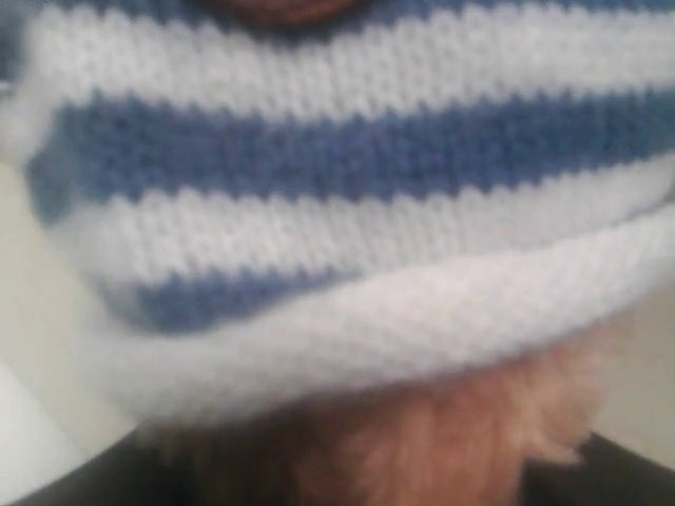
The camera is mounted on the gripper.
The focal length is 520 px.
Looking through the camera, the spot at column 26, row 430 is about 52.4cm away.
